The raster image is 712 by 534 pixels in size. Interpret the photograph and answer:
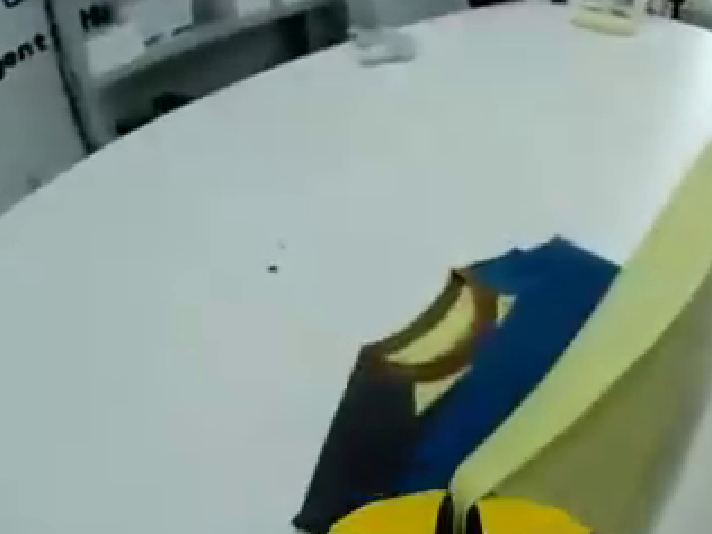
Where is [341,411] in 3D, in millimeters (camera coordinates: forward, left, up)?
(335, 13, -103)

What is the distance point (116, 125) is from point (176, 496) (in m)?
2.401

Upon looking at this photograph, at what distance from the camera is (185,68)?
235.9 centimetres

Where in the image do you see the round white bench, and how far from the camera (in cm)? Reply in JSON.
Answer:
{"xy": [185, 325], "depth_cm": 43.1}

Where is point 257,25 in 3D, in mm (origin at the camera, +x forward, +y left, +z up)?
(2548, 642, 1400)

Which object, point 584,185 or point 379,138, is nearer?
point 584,185

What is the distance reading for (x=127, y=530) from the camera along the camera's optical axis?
11.07 inches

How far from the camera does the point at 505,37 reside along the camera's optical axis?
3.634ft

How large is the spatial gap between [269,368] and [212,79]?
8.304 feet

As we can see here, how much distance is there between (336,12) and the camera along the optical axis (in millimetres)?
2691

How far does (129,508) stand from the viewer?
29.6 cm

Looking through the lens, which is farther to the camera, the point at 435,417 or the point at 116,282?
the point at 116,282

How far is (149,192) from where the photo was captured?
2.124 feet

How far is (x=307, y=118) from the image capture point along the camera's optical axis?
76.3 cm

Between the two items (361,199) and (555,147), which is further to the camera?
(555,147)

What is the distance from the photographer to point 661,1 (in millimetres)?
1509

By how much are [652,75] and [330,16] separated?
91.44 inches

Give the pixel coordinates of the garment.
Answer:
(634,303)

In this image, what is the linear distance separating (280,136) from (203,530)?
57.8cm
